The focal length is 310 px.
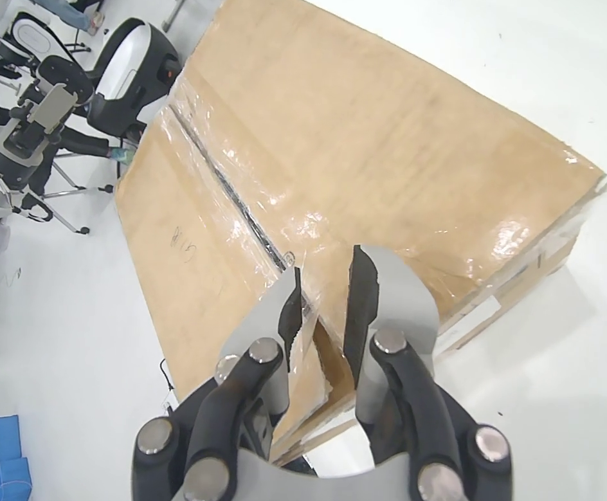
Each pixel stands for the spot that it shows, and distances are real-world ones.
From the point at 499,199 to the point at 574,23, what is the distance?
260 millimetres

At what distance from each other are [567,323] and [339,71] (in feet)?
0.72

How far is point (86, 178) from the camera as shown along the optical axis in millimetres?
2537

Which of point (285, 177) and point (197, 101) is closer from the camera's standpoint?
point (285, 177)

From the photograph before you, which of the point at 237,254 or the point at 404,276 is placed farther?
the point at 237,254

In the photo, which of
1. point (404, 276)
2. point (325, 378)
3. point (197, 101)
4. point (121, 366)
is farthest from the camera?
point (121, 366)

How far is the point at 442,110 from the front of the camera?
120 millimetres

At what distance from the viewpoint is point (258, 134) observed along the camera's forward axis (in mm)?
194

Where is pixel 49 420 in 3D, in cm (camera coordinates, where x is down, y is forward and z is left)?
(132.7, 234.5, 199.5)

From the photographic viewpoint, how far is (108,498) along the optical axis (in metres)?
1.72

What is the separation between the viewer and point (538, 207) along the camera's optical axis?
3.61 inches

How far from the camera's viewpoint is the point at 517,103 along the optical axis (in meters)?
0.24

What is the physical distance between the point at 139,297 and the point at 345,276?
1966 millimetres

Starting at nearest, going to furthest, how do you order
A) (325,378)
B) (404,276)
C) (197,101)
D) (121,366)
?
1. (404,276)
2. (325,378)
3. (197,101)
4. (121,366)

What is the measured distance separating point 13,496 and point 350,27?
3994 millimetres

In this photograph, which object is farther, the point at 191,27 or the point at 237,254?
the point at 191,27

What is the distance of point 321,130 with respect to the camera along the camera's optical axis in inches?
6.33

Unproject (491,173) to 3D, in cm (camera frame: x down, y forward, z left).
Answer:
(-2.8, 10.3, -6.6)

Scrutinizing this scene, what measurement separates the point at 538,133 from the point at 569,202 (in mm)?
27

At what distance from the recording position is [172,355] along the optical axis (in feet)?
0.68

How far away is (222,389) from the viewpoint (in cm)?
7.4

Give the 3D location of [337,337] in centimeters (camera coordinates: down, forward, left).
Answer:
(3.8, 13.0, -1.4)

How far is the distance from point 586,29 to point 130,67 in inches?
85.07
